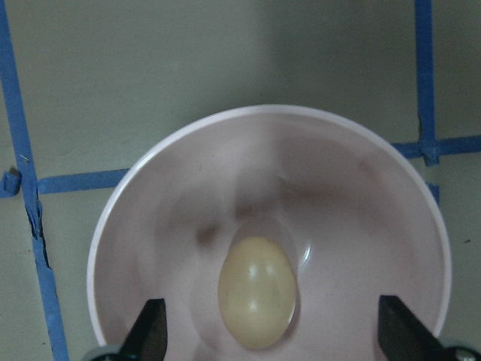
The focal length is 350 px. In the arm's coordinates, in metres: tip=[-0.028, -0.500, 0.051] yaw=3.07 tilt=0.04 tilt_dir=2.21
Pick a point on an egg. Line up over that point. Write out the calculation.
Egg: at (256, 292)
Going straight down, the gripper lands at: (265, 289)
Offset right in the image ≈ -0.005 m
Offset up in the image ≈ -0.001 m
Image right, in the arm's axes = (cos(yaw), sin(yaw)) = (cos(3.07), sin(3.07)) = (-0.997, 0.072)
Image up, in the arm's axes = (-sin(yaw), cos(yaw)) = (-0.072, -0.997)
Move = offset right × image right + offset up × image up = -0.005 × (-0.997, 0.072) + (-0.001) × (-0.072, -0.997) = (0.005, 0.001) m
Target = tip + move = (-0.028, -0.500) + (0.005, 0.001) = (-0.023, -0.499) m
Length of the move = √(0.005² + 0.001²) = 0.005 m
Lined up already (within 0.02 m)? 0.005 < 0.02, so yes
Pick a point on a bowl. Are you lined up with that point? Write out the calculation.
Bowl: at (299, 177)
Going straight down, the gripper lands at: (265, 289)
Offset right in the image ≈ 0.022 m
Offset up in the image ≈ 0.055 m
Image right, in the arm's axes = (cos(yaw), sin(yaw)) = (cos(3.07), sin(3.07)) = (-0.997, 0.072)
Image up, in the arm's axes = (-sin(yaw), cos(yaw)) = (-0.072, -0.997)
Move = offset right × image right + offset up × image up = 0.022 × (-0.997, 0.072) + 0.055 × (-0.072, -0.997) = (-0.026, -0.053) m
Target = tip + move = (-0.028, -0.500) + (-0.026, -0.053) = (-0.054, -0.553) m
Length of the move = √((-0.026)² + (-0.053)²) = 0.059 m
Lined up (within 0.02 m)? 0.059 ≥ 0.02, so no
